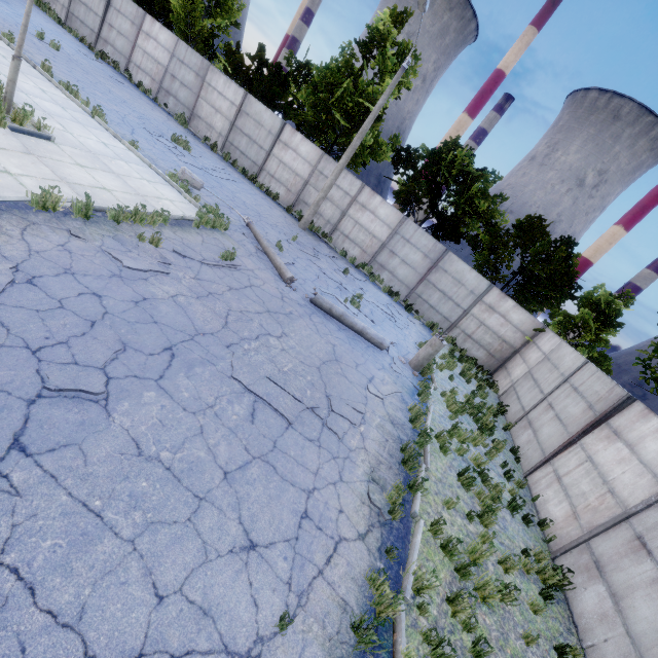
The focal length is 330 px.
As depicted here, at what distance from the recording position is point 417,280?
18344 millimetres

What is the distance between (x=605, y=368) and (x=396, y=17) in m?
20.7

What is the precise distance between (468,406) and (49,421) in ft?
38.9

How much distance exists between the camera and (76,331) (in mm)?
4602

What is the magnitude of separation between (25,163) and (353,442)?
29.4 feet

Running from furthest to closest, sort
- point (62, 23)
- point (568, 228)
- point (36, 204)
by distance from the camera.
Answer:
point (568, 228) > point (62, 23) > point (36, 204)

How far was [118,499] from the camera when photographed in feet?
11.1

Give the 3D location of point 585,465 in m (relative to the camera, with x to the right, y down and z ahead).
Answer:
(6.68, 3.55, 8.57)

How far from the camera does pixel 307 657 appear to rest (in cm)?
328

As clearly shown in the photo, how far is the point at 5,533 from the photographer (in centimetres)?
273

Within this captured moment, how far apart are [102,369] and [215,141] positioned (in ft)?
66.6

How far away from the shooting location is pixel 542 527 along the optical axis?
8234 millimetres

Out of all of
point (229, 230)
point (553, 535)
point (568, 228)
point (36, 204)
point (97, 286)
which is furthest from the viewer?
point (568, 228)

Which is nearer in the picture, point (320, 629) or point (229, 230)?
point (320, 629)

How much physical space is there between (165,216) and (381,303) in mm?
10147

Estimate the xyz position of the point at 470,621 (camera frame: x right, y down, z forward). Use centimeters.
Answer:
(198, 410, 462)

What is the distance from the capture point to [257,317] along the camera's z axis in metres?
7.89

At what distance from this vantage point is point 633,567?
605 centimetres

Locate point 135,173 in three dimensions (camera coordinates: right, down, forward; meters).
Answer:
(-5.95, -4.78, 10.10)

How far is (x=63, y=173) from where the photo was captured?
7598 millimetres

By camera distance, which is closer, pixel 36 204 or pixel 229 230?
pixel 36 204

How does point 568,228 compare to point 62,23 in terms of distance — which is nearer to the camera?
point 62,23

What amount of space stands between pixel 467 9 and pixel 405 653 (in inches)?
4009
